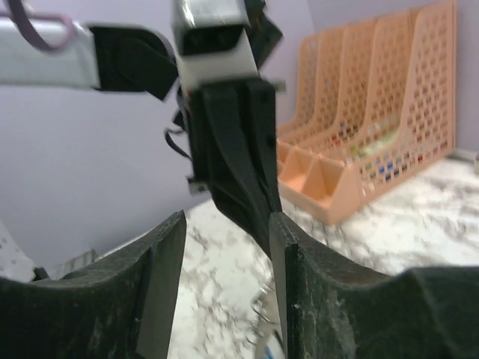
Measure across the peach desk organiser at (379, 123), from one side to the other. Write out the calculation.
Real size ≈ 34.7 cm
Edge pixels: (296, 112), (454, 113)
Size in the image = sqrt((454 - 296)^2 + (113 - 112)^2) = 158 px
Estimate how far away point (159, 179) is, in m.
0.714
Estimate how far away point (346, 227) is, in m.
0.488
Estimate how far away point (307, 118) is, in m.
0.787
